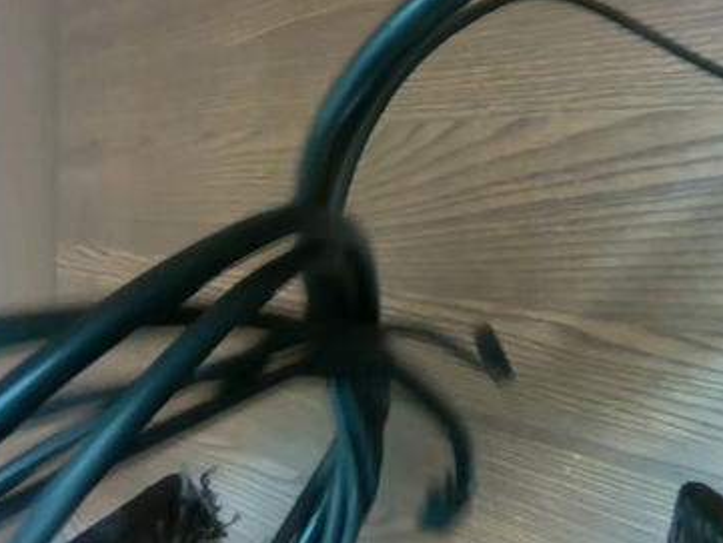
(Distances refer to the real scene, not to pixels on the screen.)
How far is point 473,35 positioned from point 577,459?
0.278 meters

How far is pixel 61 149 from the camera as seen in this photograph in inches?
33.04

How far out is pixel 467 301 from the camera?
0.430 meters

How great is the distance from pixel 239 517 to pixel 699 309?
0.459 m

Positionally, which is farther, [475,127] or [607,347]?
[475,127]

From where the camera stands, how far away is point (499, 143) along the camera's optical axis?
40.9cm

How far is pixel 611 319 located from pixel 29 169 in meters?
0.737

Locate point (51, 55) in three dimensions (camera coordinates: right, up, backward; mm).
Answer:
(-371, 262, -841)

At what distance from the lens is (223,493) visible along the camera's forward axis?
631 millimetres

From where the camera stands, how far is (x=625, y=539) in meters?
0.357

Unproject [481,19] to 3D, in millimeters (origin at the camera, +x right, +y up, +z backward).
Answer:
(79, 163, -415)

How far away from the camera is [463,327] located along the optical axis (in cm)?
43.3

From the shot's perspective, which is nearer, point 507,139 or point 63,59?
point 507,139

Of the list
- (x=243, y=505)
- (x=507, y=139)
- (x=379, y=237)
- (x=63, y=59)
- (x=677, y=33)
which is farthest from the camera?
(x=63, y=59)

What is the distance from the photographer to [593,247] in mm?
366

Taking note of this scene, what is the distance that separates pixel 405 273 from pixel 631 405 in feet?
0.598

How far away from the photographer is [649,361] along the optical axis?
0.345 m

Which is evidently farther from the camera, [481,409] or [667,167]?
[481,409]

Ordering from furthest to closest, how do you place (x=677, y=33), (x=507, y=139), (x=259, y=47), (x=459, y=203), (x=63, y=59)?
(x=63, y=59) → (x=259, y=47) → (x=459, y=203) → (x=507, y=139) → (x=677, y=33)

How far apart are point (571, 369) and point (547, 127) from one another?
0.485 ft

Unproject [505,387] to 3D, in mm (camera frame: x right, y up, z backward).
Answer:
(94, -75, -411)

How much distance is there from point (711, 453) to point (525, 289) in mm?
141

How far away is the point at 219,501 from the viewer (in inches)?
24.98
